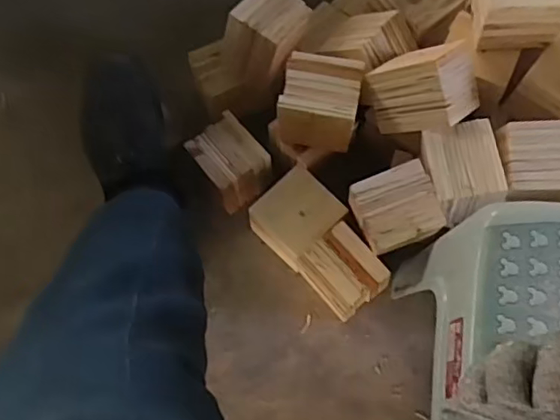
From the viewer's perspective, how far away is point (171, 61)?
4.088 ft

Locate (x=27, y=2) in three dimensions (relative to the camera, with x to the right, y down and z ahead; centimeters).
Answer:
(-55.1, -45.3, 126.4)

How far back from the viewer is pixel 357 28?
0.803 meters

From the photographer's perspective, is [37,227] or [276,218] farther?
[37,227]

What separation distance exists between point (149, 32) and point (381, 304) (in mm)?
772

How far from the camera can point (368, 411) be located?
2.447 feet

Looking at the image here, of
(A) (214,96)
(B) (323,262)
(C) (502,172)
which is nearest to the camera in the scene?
(C) (502,172)

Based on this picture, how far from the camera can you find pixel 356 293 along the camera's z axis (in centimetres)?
70.7

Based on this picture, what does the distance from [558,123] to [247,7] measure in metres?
0.411

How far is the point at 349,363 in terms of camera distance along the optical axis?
30.42 inches

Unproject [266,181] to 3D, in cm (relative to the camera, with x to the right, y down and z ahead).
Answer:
(-2.1, -4.3, 87.7)

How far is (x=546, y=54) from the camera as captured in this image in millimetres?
732

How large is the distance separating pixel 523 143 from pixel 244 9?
15.29 inches

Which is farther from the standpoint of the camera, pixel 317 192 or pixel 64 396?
pixel 317 192

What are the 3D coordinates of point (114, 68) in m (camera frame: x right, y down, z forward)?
(-0.212, -0.181, 0.741)

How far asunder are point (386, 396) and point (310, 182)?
29.6cm

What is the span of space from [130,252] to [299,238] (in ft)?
0.913

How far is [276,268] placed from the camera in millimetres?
827

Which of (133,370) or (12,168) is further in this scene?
(12,168)

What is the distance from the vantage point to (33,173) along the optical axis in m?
1.012

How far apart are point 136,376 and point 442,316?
1.016 feet

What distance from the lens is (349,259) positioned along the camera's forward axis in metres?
0.718

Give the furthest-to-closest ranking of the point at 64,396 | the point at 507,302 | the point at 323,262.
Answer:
the point at 323,262 → the point at 507,302 → the point at 64,396
